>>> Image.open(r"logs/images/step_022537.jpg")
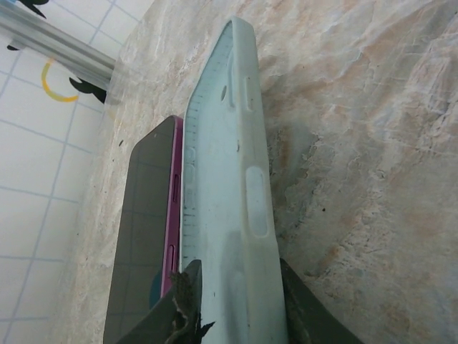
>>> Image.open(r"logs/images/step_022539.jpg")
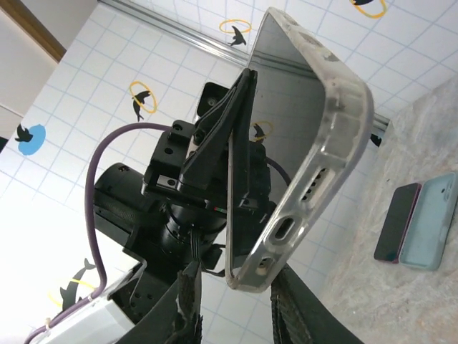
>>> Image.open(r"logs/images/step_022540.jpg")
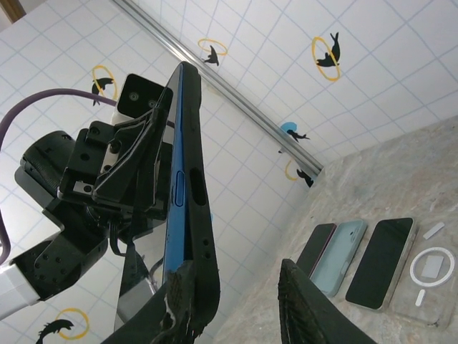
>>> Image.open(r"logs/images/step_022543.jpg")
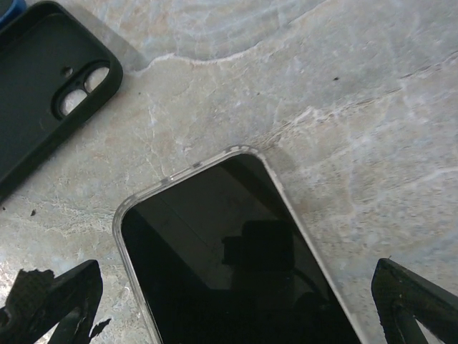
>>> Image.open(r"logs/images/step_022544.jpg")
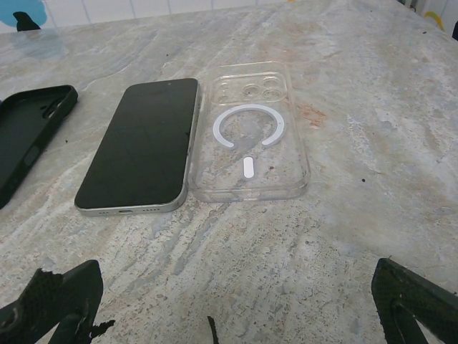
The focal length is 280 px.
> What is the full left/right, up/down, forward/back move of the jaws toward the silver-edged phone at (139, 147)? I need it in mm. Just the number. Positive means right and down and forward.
(-70, 0, 119)
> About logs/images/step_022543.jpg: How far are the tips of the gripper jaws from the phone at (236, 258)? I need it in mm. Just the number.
18
